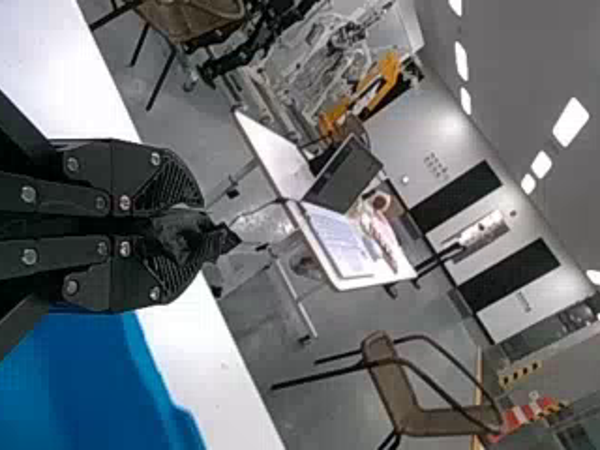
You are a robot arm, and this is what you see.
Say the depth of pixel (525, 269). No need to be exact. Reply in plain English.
The distance from the camera to pixel (525, 269) is 9.0 metres.

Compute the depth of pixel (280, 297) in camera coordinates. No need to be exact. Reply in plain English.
The distance between the lens and pixel (280, 297) is 2.3 metres.

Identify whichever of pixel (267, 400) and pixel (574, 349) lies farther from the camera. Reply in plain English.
In terms of distance to the camera, between pixel (267, 400) and pixel (574, 349) the larger belongs to pixel (574, 349).

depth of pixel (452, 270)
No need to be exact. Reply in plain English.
Pixel (452, 270) lies at roughly 9.5 metres from the camera.

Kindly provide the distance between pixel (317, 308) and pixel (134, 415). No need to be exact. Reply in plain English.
Taking depth into account, pixel (317, 308) and pixel (134, 415) are 2.5 metres apart.

